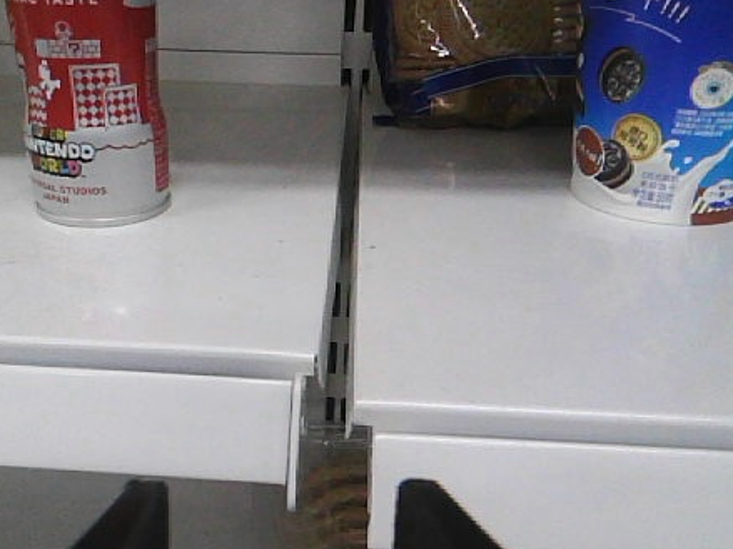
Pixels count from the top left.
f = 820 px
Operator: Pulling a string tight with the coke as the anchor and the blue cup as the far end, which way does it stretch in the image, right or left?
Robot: Right.
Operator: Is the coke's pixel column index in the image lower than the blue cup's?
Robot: Yes.
